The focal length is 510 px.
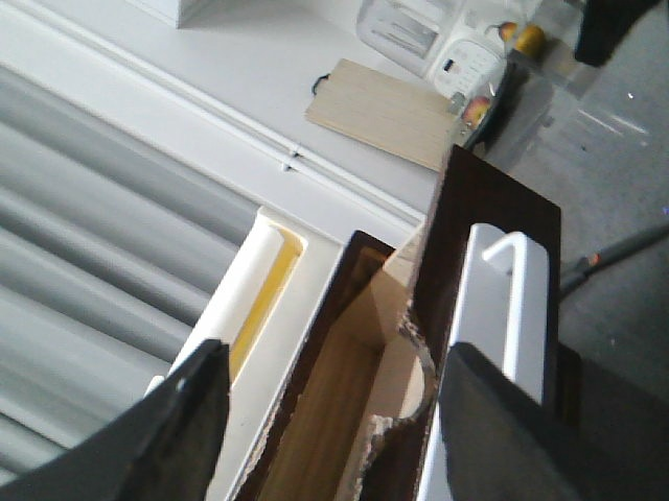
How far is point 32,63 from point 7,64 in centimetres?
4.3

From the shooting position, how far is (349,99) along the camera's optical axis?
1.258 metres

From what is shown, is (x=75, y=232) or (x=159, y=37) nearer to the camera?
(x=75, y=232)

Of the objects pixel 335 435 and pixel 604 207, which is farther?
pixel 604 207

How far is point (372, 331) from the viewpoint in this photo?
1.481 feet

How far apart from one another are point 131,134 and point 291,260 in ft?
2.539

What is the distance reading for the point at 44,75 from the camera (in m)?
1.014

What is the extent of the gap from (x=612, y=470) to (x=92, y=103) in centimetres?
111.4

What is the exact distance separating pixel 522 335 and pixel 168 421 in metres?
0.147

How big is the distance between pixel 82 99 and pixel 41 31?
20.3 centimetres

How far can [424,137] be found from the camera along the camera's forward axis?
1224 mm

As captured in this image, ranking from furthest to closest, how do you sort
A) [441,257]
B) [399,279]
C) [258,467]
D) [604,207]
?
[604,207] > [399,279] > [258,467] > [441,257]

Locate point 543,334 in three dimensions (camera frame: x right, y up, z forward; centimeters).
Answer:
(7.8, -4.0, 19.5)

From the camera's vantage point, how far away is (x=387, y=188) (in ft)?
3.820

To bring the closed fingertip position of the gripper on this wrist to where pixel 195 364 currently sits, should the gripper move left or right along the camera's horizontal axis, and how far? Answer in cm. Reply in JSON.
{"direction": "left", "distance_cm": 2.5}

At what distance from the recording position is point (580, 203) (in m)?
0.547

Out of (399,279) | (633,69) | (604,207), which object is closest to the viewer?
(399,279)

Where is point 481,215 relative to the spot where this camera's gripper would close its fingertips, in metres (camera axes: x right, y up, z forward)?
(0.079, 0.041, 0.161)

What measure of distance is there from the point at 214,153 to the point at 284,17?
1.849ft

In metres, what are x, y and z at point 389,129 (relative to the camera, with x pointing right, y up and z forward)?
(0.129, 0.236, 1.220)

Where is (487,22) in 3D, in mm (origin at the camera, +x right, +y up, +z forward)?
(330, 448, 1123)

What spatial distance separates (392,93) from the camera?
4.257 ft

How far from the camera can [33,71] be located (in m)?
1.012

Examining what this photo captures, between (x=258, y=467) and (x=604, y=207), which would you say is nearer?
(x=258, y=467)

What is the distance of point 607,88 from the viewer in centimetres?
63.2

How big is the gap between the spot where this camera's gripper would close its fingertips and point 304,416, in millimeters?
314

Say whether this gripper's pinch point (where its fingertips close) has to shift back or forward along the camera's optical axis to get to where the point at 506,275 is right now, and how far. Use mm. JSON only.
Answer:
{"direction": "forward", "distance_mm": 132}
